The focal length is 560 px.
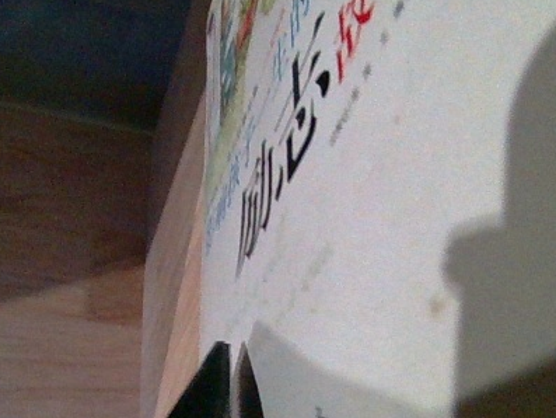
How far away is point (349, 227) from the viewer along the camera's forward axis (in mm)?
71

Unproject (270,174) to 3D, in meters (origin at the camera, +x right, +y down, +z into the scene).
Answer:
(-0.002, -0.006, 0.105)

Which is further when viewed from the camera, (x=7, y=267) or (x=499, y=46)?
(x=7, y=267)

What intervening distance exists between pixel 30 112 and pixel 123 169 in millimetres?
87

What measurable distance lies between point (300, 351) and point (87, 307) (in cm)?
29.0

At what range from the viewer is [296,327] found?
7.8 cm

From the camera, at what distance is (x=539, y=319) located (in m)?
0.039

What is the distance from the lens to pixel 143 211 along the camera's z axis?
406 mm

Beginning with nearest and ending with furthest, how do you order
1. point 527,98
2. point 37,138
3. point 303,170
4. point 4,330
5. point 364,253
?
1. point 527,98
2. point 364,253
3. point 303,170
4. point 4,330
5. point 37,138

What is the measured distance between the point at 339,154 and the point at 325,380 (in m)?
0.030

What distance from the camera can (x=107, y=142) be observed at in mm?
439

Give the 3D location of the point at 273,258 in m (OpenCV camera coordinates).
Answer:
(-0.001, 0.008, 0.093)

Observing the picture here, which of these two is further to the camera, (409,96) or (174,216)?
(174,216)

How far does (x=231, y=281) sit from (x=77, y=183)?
318 mm

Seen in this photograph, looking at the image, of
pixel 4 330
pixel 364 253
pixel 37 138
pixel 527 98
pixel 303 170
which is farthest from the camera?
pixel 37 138

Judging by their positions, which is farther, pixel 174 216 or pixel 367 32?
pixel 174 216

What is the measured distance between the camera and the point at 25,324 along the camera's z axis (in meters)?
0.311

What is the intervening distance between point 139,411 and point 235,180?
8.93 inches

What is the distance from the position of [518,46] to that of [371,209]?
0.025 m

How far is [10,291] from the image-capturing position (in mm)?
321

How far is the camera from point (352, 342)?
2.52 inches

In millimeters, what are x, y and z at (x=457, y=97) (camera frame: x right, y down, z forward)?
(17, -10, 54)

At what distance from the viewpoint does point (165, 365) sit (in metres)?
0.291
